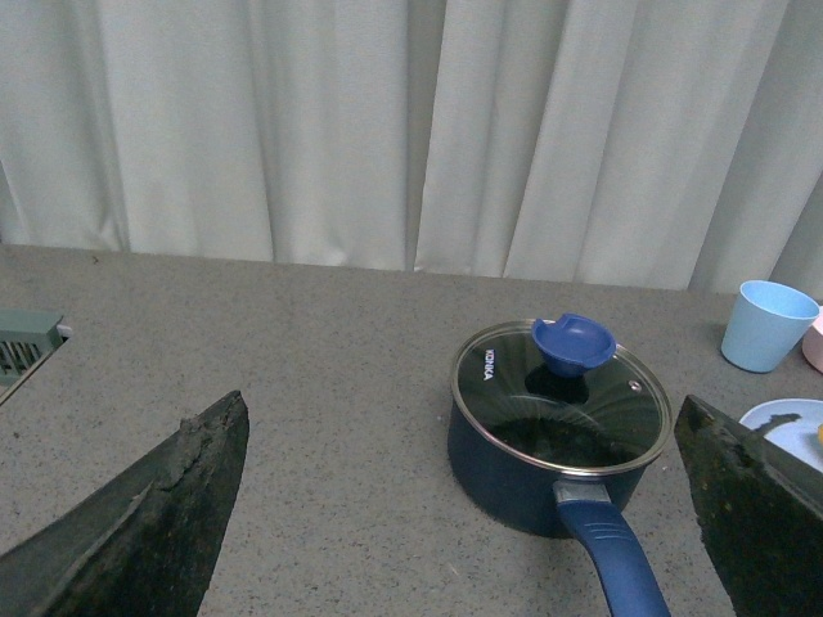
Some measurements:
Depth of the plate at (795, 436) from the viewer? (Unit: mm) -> 482 millimeters
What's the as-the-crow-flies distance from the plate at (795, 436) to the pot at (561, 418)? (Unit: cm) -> 27.8 centimeters
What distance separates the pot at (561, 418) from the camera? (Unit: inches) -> 14.8 inches
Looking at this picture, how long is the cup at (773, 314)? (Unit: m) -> 0.104 meters
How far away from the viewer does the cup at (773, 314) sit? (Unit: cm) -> 53.3 centimeters
